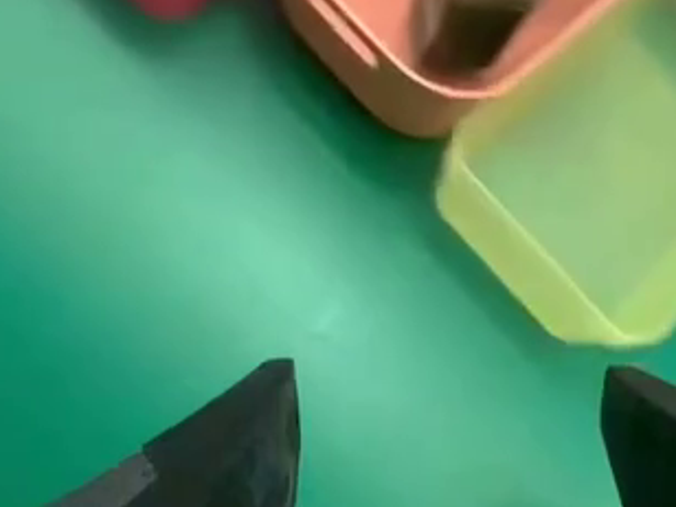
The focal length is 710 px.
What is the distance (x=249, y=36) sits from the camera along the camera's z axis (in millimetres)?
378

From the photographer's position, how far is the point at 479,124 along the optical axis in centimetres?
32.7

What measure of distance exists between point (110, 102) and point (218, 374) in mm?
142

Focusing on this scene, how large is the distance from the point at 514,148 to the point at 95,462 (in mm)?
254

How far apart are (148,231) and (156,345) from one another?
54 millimetres

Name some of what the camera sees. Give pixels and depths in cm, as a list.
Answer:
- yellow-green tray (646, 159): 38.6 cm

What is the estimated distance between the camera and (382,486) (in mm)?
328

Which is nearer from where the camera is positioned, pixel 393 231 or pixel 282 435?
pixel 282 435

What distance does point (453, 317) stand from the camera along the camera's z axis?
13.93 inches

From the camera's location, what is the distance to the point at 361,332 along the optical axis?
13.60 inches

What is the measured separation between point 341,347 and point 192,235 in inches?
3.48

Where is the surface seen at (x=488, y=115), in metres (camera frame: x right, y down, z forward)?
(0.070, -0.064, 0.329)

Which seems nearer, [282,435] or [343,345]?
[282,435]

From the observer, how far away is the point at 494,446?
13.39 inches

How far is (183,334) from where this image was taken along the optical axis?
1.095ft

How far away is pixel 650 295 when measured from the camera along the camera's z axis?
1.128ft

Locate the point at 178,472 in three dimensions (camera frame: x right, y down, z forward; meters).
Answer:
(-0.015, 0.021, 0.070)

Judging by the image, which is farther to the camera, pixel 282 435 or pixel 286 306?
pixel 286 306
